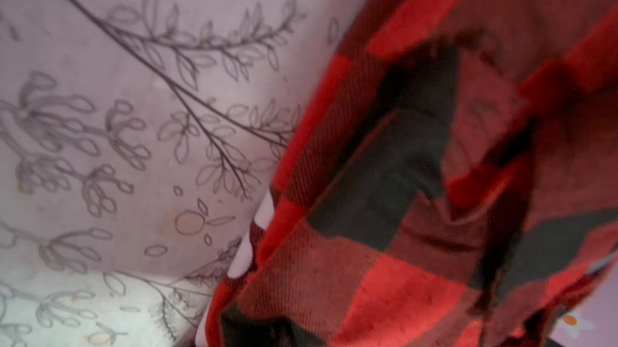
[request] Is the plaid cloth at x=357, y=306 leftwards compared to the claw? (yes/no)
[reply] No
